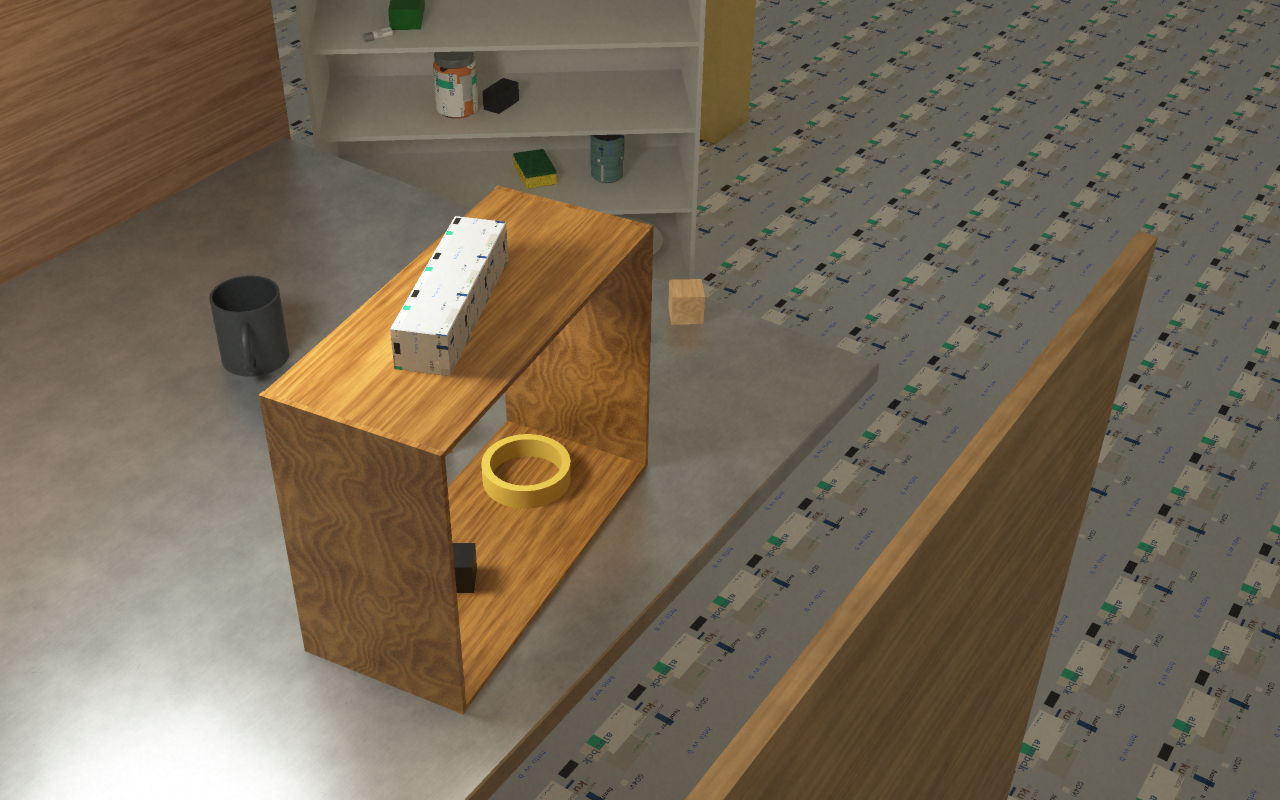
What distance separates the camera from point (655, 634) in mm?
2285

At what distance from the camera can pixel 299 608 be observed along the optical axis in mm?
1335

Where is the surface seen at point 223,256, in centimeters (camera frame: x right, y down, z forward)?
(-54.4, -18.7, 191.4)

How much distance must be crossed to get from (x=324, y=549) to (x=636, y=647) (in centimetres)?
106.2

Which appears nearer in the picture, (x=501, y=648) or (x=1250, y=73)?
(x=501, y=648)

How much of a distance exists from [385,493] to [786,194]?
2331 millimetres

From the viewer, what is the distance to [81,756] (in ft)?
4.17

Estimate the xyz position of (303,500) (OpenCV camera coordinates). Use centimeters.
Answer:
(-28.5, 8.5, 124.0)

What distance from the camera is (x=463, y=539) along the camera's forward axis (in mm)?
1486

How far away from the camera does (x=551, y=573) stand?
4.756ft

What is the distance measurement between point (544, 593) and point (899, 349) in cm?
162.1

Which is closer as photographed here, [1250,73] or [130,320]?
[130,320]

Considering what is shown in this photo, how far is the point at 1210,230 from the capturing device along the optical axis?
10.779ft

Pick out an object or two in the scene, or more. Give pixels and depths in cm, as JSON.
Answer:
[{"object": "block", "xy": [686, 301], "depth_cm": 178.6}]

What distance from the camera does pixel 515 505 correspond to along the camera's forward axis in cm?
152.3

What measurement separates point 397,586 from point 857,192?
2.35m

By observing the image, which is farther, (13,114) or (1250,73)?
(1250,73)

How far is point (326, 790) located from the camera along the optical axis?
4.088ft
